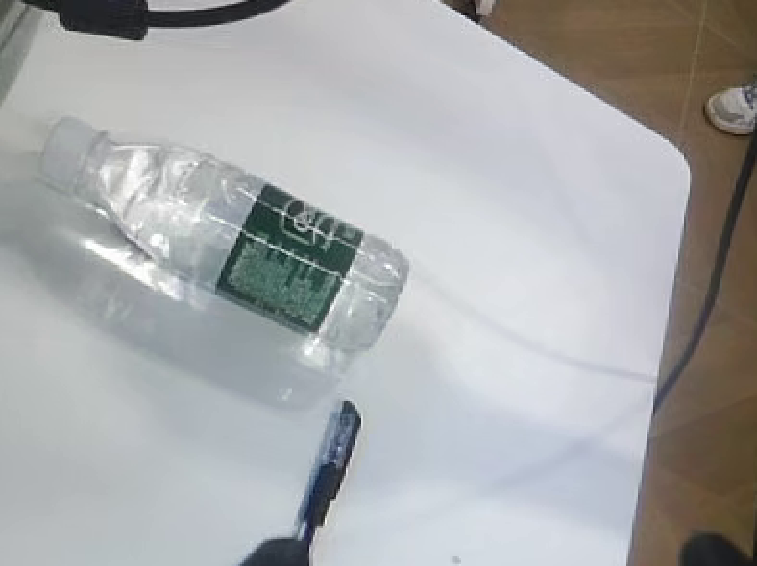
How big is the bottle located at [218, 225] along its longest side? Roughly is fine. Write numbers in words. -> one hundred eighty-two millimetres
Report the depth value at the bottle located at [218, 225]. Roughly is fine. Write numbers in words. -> four hundred sixty-one millimetres
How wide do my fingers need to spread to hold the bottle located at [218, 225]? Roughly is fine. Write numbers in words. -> sixty-one millimetres
